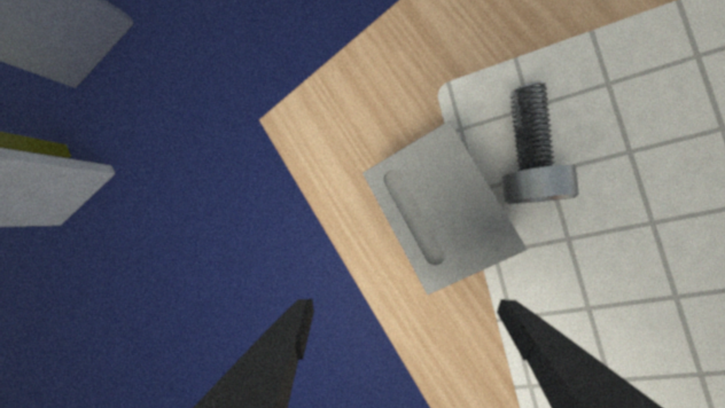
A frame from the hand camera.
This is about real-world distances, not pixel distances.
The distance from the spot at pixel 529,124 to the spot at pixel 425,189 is 7.3 cm.
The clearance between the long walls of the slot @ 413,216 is 1.1 cm.
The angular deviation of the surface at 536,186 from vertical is 68 deg.
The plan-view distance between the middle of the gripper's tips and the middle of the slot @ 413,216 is 3.8 cm.
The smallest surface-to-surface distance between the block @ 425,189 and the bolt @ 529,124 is 0.8 cm.
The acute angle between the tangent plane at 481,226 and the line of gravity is 90 deg.
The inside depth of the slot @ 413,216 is 0.4 cm.
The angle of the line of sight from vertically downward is 16 deg.
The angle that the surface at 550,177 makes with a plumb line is 89 deg.
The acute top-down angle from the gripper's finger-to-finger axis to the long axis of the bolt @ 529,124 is 85 deg.
